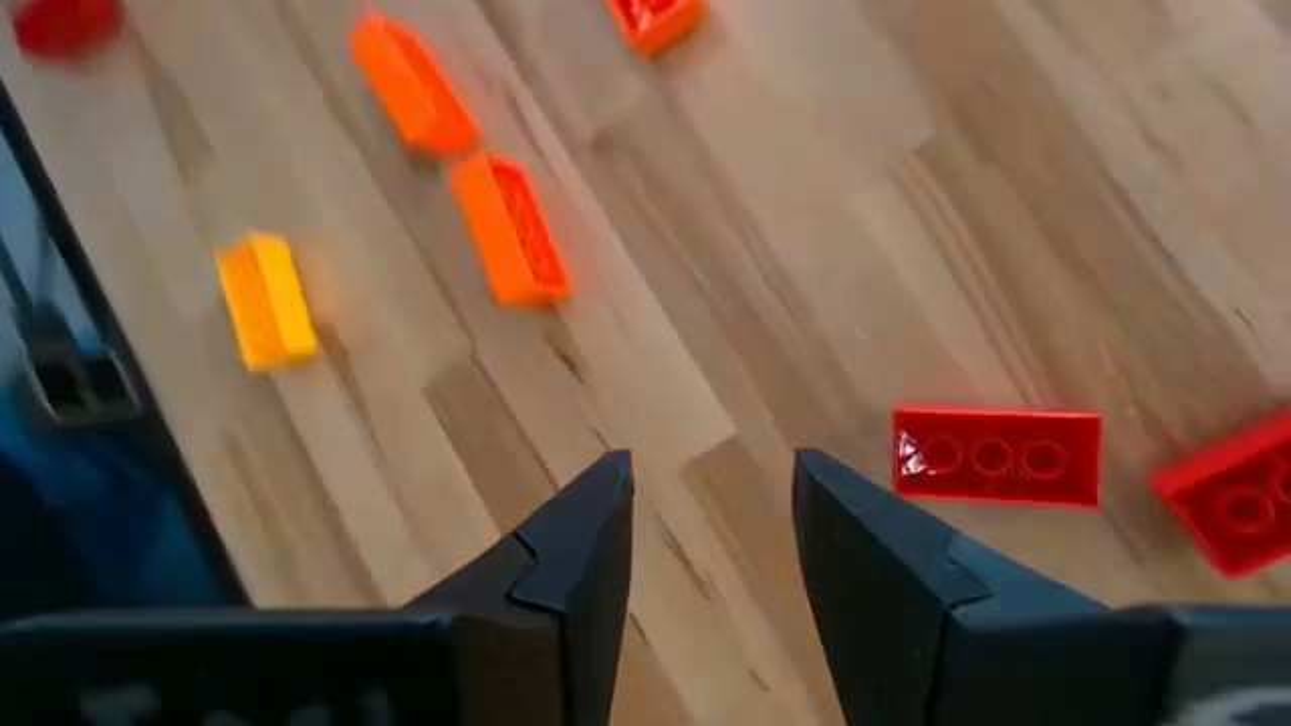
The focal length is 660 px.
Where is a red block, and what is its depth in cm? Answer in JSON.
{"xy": [1001, 454], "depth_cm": 22.1}
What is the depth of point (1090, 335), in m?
0.228
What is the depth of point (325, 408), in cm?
35.2
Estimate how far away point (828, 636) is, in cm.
9.1
